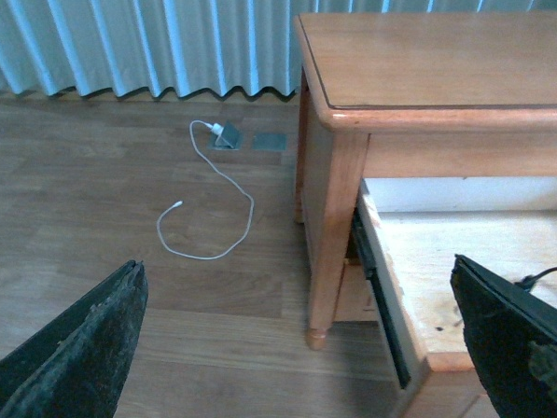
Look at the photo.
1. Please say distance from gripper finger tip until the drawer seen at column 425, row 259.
43.9 centimetres
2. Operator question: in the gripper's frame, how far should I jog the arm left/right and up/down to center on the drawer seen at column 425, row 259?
right 21.0 centimetres, down 24.0 centimetres
